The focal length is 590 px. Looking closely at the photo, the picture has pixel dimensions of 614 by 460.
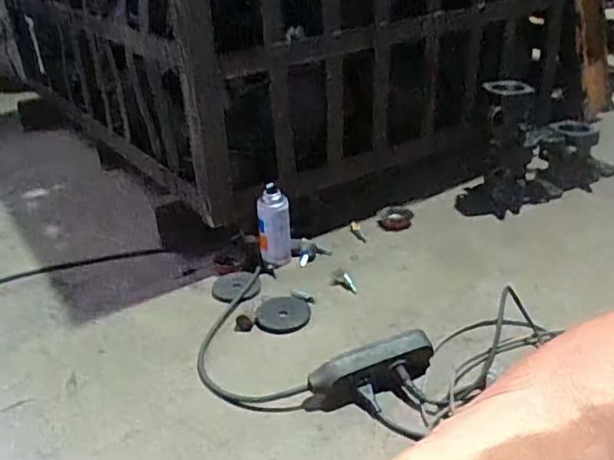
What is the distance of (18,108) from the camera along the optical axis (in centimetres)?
224.1

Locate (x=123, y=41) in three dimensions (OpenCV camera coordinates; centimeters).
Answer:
(-38.8, -39.9, 125.4)

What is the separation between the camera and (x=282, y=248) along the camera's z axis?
114.2 centimetres

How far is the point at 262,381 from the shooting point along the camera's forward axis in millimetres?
844

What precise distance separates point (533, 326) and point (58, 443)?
0.707 m

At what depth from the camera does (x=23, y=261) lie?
4.081ft

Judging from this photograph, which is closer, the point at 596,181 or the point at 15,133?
the point at 596,181

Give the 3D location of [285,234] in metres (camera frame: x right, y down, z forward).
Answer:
(-0.042, 0.008, 1.132)

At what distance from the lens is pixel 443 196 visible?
1377 mm

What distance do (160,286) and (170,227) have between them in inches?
4.74

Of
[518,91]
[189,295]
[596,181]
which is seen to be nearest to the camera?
[189,295]

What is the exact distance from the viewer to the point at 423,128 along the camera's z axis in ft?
4.176

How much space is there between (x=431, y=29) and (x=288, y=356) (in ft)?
2.175

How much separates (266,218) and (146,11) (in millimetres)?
423

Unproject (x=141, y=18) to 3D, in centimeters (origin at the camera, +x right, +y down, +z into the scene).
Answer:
(-30.3, -38.8, 108.8)

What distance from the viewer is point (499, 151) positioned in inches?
51.15

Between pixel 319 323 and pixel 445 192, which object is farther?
pixel 445 192

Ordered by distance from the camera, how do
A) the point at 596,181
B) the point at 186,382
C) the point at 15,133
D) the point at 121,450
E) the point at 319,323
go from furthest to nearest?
the point at 15,133, the point at 596,181, the point at 319,323, the point at 186,382, the point at 121,450

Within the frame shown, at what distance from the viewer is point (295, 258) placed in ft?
3.784

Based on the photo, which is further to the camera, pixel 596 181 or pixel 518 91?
pixel 596 181

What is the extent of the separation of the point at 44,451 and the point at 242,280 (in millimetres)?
435

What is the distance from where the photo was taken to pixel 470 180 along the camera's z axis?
1.441 m

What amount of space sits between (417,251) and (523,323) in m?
0.284
